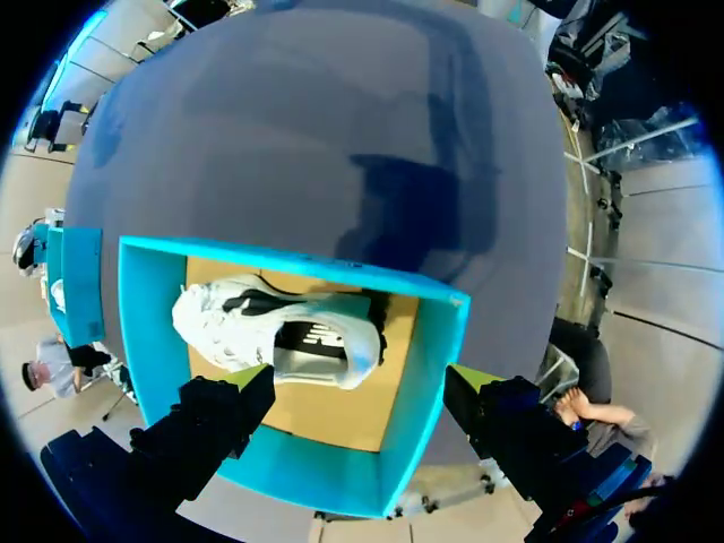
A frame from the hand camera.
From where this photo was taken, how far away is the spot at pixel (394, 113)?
27.8cm.

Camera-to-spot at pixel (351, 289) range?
29.8cm.

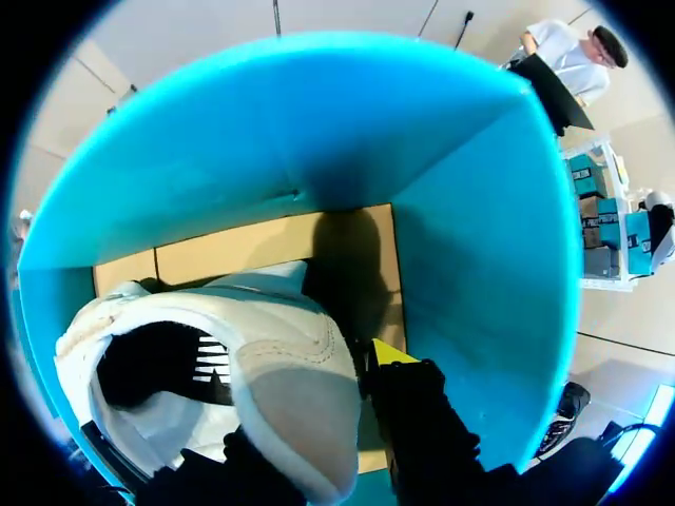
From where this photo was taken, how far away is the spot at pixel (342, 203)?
14.4cm.

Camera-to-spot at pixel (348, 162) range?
8.1cm.

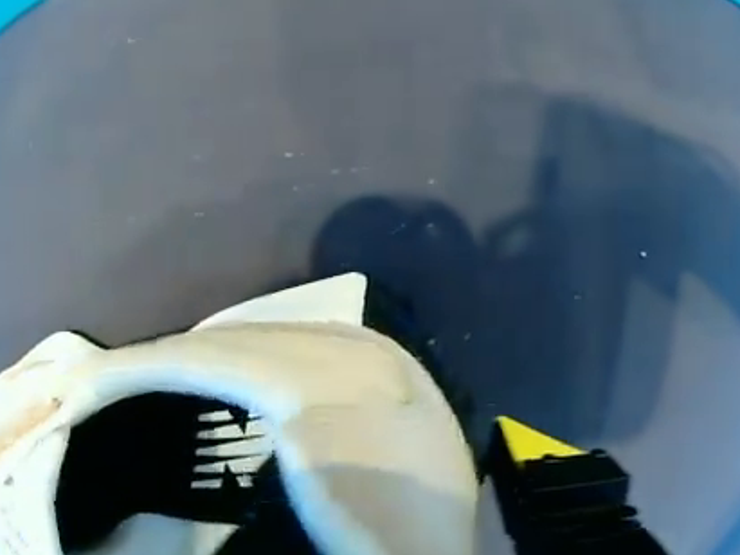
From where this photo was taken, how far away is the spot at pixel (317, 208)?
15.3cm.

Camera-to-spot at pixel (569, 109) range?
15.5cm.

